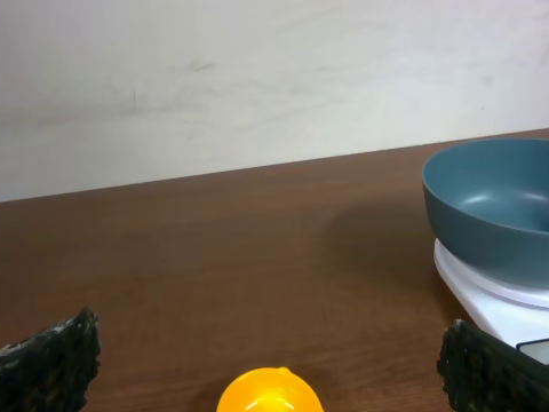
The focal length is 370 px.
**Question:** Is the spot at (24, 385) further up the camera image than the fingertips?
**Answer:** No

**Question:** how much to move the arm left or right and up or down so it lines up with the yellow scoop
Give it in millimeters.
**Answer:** left by 6, down by 141

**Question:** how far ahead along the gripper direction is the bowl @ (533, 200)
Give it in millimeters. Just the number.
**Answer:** 256

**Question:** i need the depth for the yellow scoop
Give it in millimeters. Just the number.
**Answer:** 242

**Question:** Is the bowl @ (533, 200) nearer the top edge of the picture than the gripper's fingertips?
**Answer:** Yes

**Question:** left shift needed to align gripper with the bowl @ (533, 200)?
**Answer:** No

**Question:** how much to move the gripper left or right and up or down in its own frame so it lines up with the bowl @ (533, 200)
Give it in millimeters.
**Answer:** right by 252, down by 81

